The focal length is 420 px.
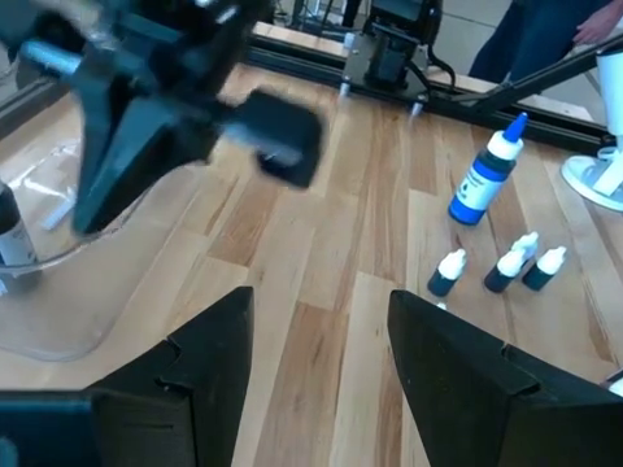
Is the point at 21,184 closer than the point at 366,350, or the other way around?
the point at 366,350

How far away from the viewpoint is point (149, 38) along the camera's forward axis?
19.8 cm

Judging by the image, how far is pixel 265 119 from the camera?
0.19m

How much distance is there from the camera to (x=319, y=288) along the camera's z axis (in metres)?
0.35

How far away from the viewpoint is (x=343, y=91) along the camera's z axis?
61.0 cm

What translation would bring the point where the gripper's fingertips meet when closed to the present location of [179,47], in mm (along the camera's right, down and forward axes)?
(-69, -110, 91)

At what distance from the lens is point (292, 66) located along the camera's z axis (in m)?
0.62

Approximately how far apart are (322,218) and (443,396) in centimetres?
33.5

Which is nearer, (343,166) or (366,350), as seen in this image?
(366,350)

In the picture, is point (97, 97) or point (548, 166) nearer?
point (97, 97)

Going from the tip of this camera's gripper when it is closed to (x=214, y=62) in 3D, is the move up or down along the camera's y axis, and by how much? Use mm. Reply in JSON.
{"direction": "up", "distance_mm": 107}

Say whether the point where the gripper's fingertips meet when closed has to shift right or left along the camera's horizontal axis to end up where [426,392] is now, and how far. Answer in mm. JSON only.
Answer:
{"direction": "right", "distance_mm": 19}

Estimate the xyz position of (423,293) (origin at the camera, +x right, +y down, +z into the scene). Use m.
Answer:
(0.097, 0.052, 0.368)

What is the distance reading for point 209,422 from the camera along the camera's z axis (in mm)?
64

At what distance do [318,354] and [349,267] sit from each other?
0.09m

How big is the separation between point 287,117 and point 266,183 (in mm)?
243

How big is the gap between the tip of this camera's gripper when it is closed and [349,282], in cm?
25.2

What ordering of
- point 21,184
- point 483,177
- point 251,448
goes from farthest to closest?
point 483,177, point 21,184, point 251,448

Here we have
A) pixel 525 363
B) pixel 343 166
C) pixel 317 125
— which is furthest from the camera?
pixel 343 166

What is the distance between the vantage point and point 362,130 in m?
0.55

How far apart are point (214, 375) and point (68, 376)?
0.24 meters

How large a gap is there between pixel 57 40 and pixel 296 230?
0.24 meters

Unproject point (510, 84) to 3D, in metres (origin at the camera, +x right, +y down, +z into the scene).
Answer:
(0.277, -0.207, 0.597)

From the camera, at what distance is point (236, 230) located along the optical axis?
376mm

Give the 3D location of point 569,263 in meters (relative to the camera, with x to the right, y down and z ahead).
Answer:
(0.263, 0.031, 0.440)

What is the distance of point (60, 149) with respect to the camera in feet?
1.32

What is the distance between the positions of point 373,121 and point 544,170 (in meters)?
0.24
